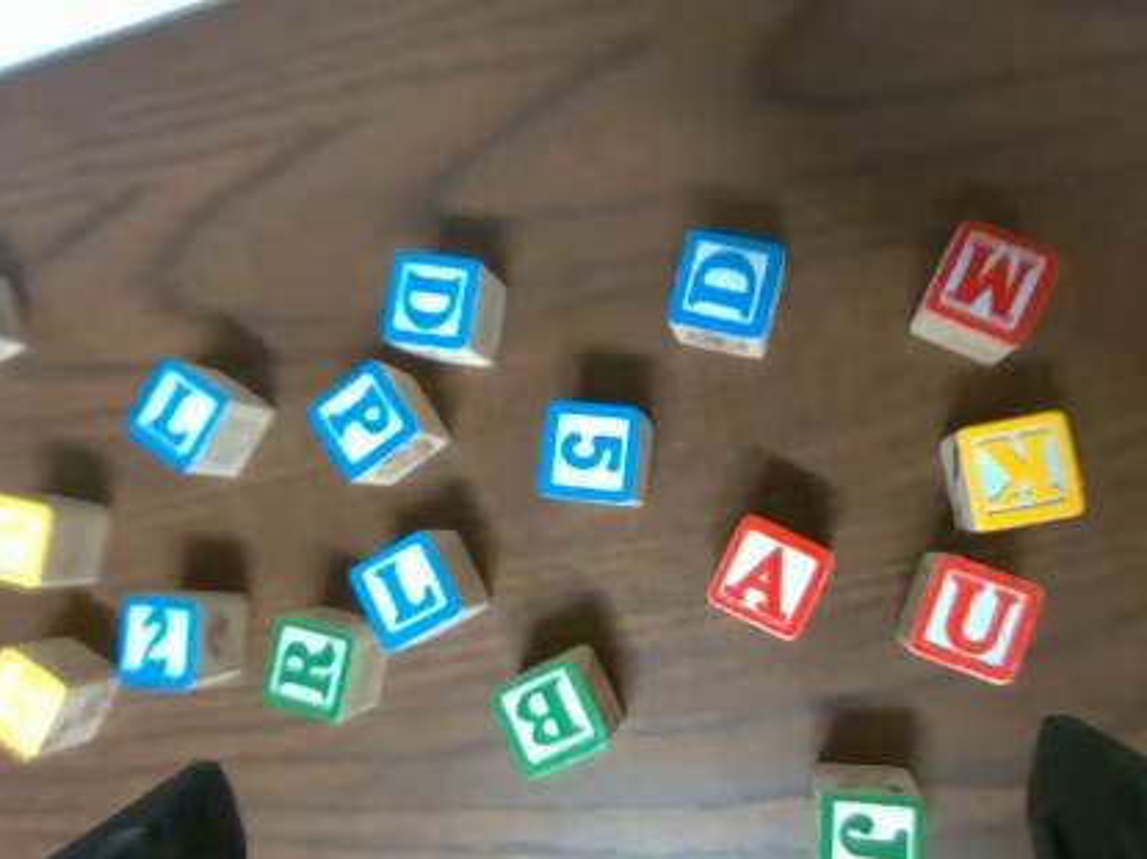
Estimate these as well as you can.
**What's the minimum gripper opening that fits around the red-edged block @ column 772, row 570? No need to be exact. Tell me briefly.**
About 3cm.

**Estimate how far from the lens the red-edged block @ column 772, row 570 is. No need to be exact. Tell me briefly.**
Estimated at 27cm.

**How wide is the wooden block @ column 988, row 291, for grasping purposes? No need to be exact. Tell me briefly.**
About 3cm, judging by the image.

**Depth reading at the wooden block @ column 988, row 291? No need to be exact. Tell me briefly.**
Roughly 26cm from the viewpoint.

